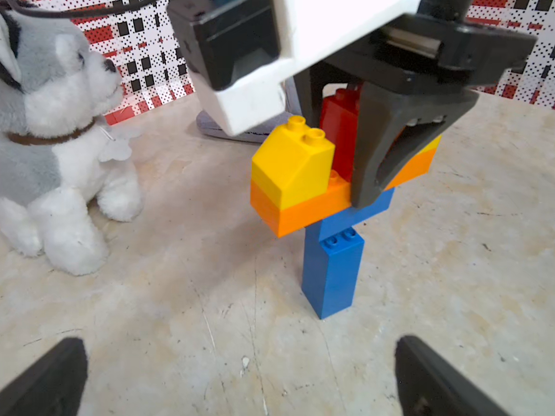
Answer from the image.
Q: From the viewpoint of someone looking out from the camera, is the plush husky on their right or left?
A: left
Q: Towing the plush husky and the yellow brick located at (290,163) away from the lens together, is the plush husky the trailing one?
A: no
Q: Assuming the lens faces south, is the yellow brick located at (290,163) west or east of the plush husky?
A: west
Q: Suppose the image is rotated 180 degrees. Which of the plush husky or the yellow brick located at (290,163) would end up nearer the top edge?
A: the yellow brick
